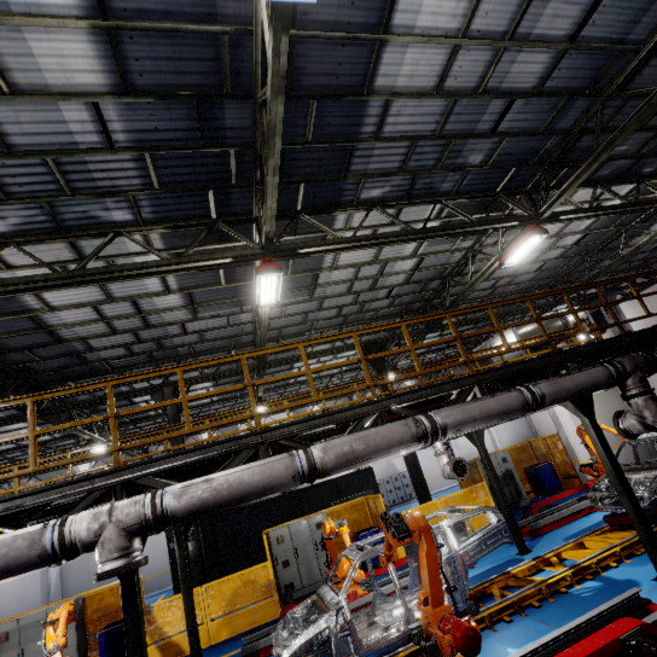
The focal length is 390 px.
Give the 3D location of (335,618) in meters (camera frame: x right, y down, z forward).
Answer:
(0.12, 4.69, 6.06)

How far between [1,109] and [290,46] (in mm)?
4146

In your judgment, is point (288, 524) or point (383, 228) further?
point (288, 524)

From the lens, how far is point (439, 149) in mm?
8710

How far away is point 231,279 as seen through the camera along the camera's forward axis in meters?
11.2

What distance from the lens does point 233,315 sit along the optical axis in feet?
43.6

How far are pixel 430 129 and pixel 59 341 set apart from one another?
11420 mm

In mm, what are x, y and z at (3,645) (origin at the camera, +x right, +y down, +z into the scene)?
(-9081, 8893, 10924)

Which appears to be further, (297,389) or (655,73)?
(297,389)

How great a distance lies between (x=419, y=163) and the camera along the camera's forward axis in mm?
8970

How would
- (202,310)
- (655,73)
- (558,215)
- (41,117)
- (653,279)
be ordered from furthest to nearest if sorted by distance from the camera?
(653,279) → (202,310) → (558,215) → (655,73) → (41,117)

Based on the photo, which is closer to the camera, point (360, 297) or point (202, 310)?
point (202, 310)

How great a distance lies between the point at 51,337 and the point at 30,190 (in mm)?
5855

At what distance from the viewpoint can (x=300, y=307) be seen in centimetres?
1412

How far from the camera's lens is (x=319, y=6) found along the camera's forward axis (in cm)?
556

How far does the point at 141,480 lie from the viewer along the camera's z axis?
5.46 meters

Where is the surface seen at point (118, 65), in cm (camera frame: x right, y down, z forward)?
(-284, -356, 553)

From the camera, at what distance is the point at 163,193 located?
781 cm

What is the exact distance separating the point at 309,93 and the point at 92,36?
10.0 feet

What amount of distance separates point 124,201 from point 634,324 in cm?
2769

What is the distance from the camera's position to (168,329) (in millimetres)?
12867

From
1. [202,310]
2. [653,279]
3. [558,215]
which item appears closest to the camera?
[558,215]

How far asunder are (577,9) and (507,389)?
6.58 m
